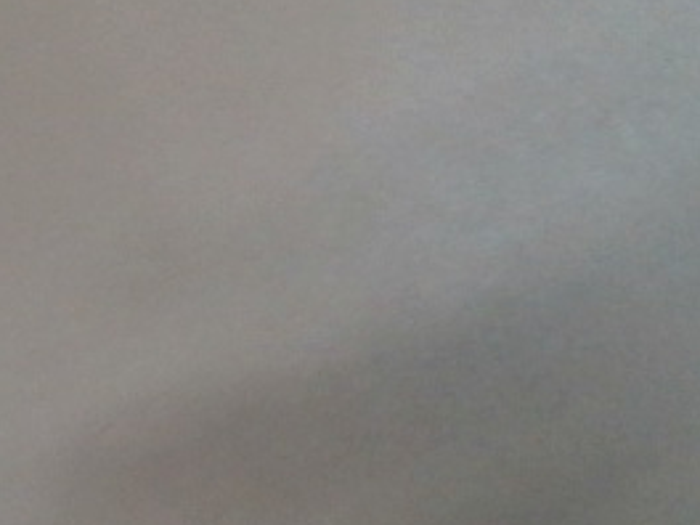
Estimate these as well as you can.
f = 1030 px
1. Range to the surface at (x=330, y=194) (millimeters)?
353 mm
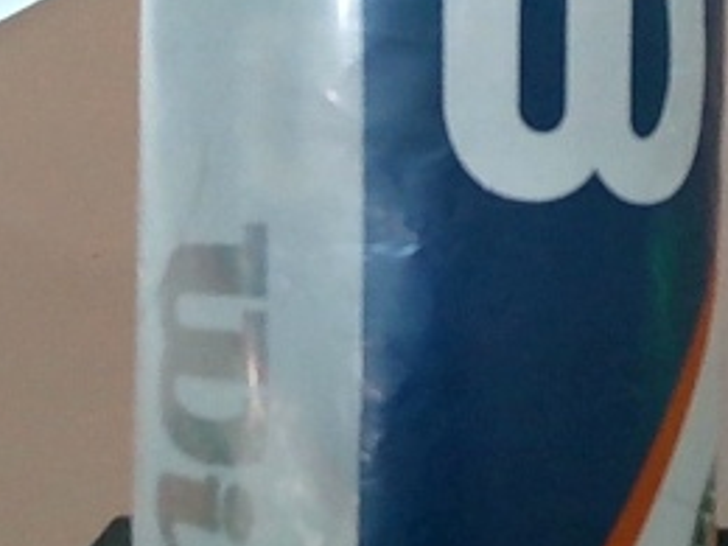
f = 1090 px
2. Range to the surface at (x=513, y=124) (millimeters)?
105 mm
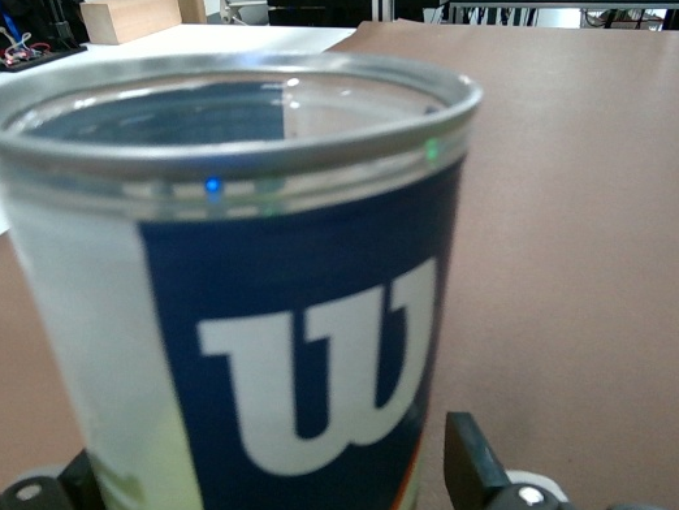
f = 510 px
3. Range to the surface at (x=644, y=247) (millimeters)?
395 mm
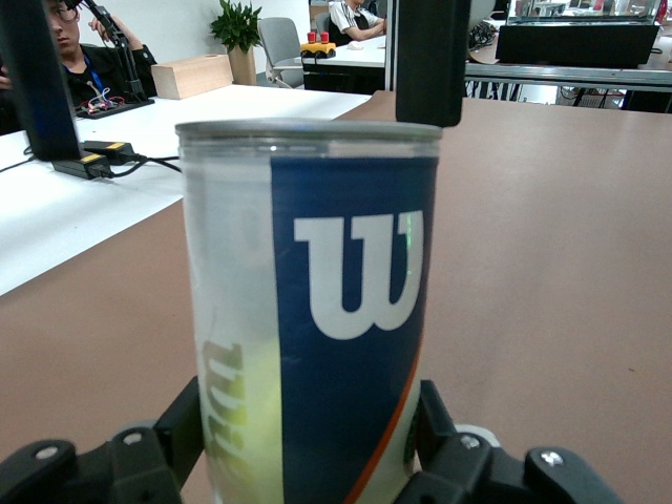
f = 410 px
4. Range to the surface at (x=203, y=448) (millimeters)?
144 mm
